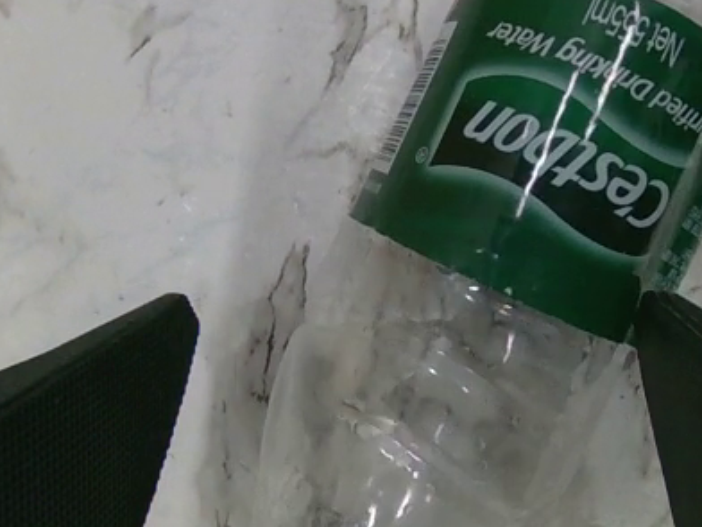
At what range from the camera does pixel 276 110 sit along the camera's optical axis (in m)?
0.19

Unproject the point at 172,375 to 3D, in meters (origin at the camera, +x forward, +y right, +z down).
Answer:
(0.145, -0.031, 0.020)

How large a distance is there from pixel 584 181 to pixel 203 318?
109mm

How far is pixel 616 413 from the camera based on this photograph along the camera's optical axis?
0.599 feet

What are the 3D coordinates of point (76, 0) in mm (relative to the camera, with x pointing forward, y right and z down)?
(202, -69, -66)

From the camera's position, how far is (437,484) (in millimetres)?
189

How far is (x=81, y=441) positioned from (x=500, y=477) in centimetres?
10.9

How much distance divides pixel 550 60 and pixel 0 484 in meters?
0.10

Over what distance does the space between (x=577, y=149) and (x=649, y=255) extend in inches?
0.89

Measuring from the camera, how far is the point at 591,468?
0.18 metres

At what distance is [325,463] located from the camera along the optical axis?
7.60 inches

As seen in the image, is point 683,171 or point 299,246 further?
point 299,246

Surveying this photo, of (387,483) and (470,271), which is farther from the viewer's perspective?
(387,483)

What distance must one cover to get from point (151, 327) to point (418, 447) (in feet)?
0.27

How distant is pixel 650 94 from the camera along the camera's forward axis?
11.9cm

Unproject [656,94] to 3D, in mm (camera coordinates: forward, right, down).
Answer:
(119, 49, -27)

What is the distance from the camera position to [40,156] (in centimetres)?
20.3

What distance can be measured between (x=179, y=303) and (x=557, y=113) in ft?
0.25

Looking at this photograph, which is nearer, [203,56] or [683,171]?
[683,171]

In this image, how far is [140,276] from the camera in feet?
0.65

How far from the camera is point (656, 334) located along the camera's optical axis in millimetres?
134
